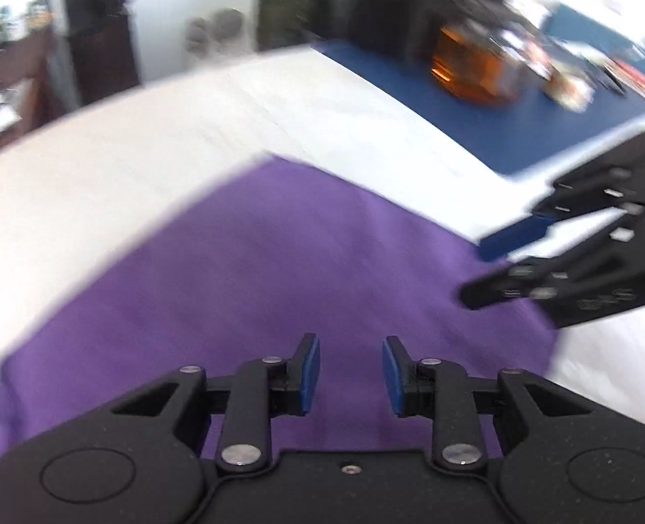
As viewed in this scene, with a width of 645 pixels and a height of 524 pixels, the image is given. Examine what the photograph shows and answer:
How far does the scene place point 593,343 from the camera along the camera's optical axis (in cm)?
21.6

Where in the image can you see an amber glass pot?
(473, 68)

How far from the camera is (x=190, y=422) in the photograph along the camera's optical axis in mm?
78

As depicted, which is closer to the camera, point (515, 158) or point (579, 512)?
point (579, 512)

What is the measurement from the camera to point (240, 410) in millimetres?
76

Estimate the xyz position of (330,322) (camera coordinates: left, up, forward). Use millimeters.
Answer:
(-5, -36, 222)

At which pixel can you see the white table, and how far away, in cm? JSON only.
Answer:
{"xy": [92, 163], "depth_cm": 32.2}

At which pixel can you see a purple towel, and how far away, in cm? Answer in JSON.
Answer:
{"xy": [269, 274], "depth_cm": 24.2}

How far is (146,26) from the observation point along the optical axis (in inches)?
54.05

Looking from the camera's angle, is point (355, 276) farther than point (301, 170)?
No

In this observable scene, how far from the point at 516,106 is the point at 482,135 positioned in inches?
5.55

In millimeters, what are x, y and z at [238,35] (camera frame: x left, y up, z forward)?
(467, 1196, 1685)

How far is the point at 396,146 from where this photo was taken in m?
0.351

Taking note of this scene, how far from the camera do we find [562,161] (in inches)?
14.35

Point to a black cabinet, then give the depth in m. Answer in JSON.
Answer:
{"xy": [97, 23], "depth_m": 1.088}

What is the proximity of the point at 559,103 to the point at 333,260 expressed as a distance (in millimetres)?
518

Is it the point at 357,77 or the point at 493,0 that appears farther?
the point at 493,0

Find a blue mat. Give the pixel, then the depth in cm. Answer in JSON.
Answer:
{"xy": [518, 113], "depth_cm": 43.2}

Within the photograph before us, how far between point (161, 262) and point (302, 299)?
0.342ft

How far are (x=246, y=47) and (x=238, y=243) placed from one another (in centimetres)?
192.4

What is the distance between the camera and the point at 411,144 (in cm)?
35.4

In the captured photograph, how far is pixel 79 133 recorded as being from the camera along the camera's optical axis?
359 millimetres
